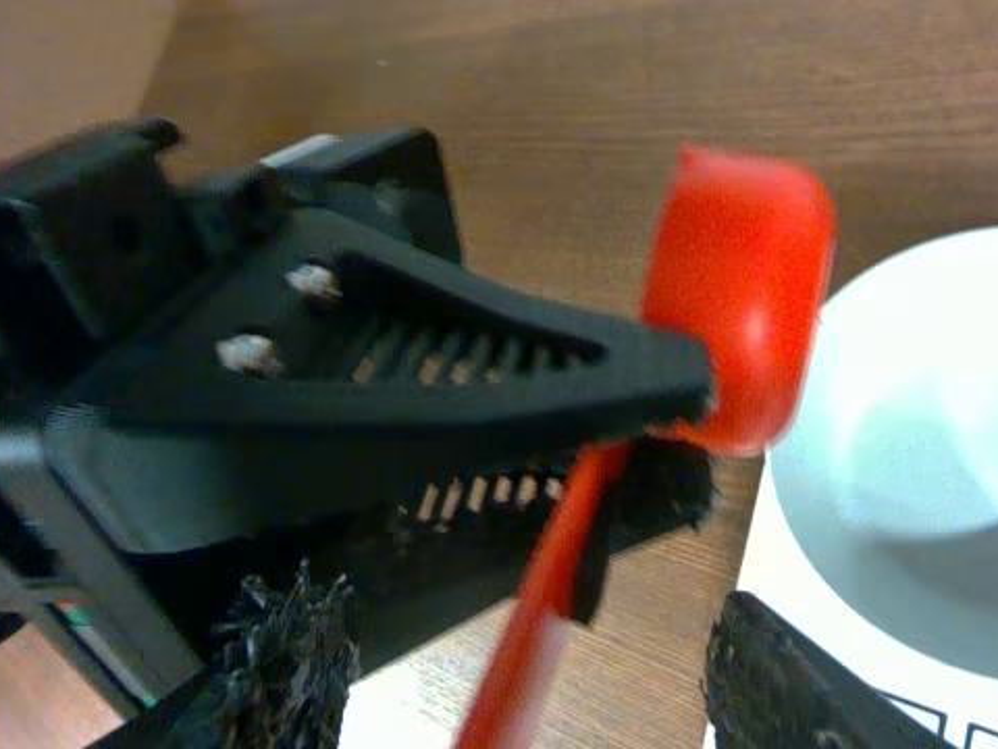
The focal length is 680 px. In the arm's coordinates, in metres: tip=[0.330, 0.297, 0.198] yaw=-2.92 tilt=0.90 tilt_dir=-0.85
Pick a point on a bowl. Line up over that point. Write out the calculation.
Bowl: pixel (988, 458)
Going straight down, the gripper lands at: (813, 612)
Gap right in the image ≈ 0.065 m
Gap up in the image ≈ 0.046 m
Image right, in the arm's axes = (cos(yaw), sin(yaw)) = (cos(-2.92), sin(-2.92)) = (-0.976, -0.220)
Image up, in the arm's axes = (-sin(yaw), cos(yaw)) = (0.220, -0.976)
Move = gap right × image right + gap up × image up = 0.065 × (-0.976, -0.220) + 0.046 × (0.220, -0.976) = (-0.053, -0.059) m
Goal = tip + move = (0.330, 0.297) + (-0.053, -0.059) = (0.277, 0.238) m
Distance to move = √((-0.053)² + (-0.059)²) = 0.079 m
Lined up before the move (within 0.02 m)? 0.079 ≥ 0.02, so no
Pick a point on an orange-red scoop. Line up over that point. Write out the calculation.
Orange-red scoop: pixel (739, 271)
Going straight down, the gripper lands at: (813, 612)
Gap right in the image ≈ 0.031 m (measured parallel to the ground, though from here the point appears left of the landing spot)
Gap up in the image ≈ 0.049 m
Image right, in the arm's axes = (cos(yaw), sin(yaw)) = (cos(-2.92), sin(-2.92)) = (-0.976, -0.220)
Image up, in the arm's axes = (-sin(yaw), cos(yaw)) = (0.220, -0.976)
Move = gap right × image right + gap up × image up = 0.031 × (-0.976, -0.220) + 0.049 × (0.220, -0.976) = (-0.019, -0.055) m
Goal = tip + move = (0.330, 0.297) + (-0.019, -0.055) = (0.311, 0.242) m
Distance to move = √((-0.019)² + (-0.055)²) = 0.058 m
Lined up before the move (within 0.02 m)? 0.058 ≥ 0.02, so no
